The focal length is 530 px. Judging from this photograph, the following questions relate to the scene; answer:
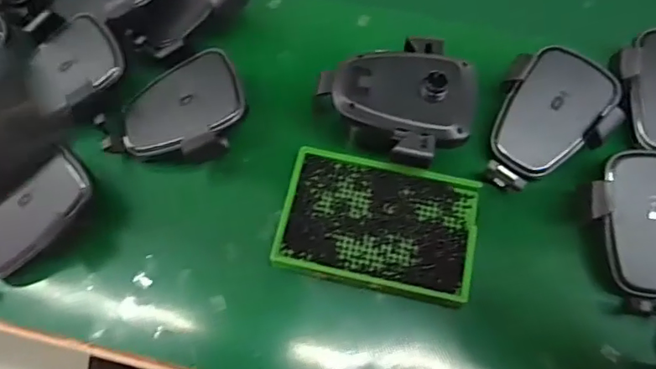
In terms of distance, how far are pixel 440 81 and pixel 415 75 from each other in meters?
0.026

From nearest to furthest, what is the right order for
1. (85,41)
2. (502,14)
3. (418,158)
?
1. (418,158)
2. (85,41)
3. (502,14)

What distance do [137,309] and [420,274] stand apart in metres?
0.204

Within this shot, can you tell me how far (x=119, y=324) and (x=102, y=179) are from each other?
12.3 cm

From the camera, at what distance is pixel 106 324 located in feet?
1.222

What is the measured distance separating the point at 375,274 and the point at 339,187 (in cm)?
7.1

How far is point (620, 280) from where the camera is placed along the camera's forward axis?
0.369 meters

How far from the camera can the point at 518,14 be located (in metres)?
0.469

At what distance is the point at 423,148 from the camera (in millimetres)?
362

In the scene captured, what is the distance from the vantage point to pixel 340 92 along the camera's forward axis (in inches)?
14.72

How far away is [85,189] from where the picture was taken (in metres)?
0.370

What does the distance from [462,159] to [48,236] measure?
1.016 ft

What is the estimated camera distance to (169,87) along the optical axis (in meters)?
0.422

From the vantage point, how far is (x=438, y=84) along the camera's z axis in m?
0.360

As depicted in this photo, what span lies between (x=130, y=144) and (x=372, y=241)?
0.669ft

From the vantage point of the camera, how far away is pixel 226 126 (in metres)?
0.383

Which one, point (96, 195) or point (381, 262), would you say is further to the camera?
point (96, 195)

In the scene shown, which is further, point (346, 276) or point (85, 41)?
point (85, 41)

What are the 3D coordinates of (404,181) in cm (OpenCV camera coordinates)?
(5.8, -0.2, 39.9)

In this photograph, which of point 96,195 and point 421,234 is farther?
point 96,195

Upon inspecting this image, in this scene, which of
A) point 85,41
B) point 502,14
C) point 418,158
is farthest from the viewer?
point 502,14

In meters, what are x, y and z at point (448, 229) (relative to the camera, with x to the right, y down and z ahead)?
(0.088, 0.033, 0.386)

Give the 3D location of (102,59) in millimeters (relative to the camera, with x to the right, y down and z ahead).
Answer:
(-175, -97, 410)
